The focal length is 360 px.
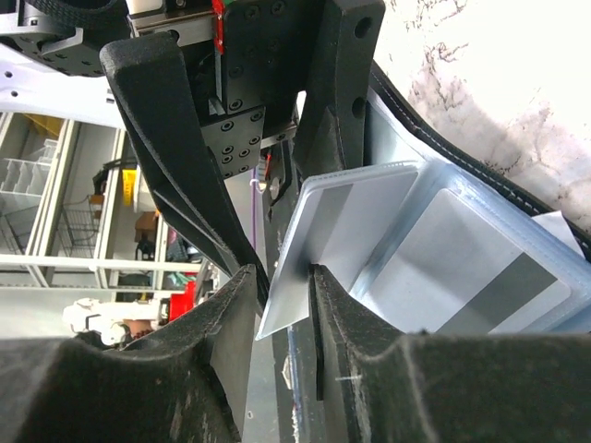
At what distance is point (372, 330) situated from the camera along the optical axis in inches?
3.13

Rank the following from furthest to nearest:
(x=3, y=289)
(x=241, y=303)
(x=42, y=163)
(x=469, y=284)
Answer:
(x=42, y=163), (x=3, y=289), (x=469, y=284), (x=241, y=303)

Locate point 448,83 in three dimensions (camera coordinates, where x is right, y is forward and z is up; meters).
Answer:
(0.087, 0.207, 0.081)

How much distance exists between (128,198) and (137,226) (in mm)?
203

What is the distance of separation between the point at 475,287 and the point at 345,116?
3.37 inches

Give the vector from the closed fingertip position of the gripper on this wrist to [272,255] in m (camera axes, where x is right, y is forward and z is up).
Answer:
(-0.028, 0.335, -0.022)

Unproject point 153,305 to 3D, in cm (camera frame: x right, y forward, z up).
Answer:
(-44.1, 109.7, -24.6)

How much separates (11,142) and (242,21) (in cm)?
286.0

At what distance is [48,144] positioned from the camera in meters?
2.34

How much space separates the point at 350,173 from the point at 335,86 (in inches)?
1.62

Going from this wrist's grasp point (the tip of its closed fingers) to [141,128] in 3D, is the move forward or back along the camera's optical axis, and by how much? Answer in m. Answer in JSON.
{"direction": "back", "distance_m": 0.035}

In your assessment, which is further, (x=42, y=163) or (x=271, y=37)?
(x=42, y=163)

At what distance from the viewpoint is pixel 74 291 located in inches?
87.54

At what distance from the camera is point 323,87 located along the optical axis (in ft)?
0.49

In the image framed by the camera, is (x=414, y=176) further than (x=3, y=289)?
No

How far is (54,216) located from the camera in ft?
6.98

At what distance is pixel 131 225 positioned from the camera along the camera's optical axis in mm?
2419

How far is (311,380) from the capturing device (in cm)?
35.1

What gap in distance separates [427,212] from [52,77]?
1.298 feet

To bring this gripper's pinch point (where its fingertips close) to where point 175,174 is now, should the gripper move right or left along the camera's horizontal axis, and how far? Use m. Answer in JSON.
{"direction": "left", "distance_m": 0.038}

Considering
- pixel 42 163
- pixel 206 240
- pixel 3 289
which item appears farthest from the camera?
pixel 42 163

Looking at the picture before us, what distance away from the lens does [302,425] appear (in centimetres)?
35.9

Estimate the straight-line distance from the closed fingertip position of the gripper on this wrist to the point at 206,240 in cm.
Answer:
5.0

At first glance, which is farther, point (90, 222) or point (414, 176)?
point (90, 222)

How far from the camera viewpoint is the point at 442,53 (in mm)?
213

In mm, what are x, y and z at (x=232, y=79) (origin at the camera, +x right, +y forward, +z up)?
(-26, 141, 56)
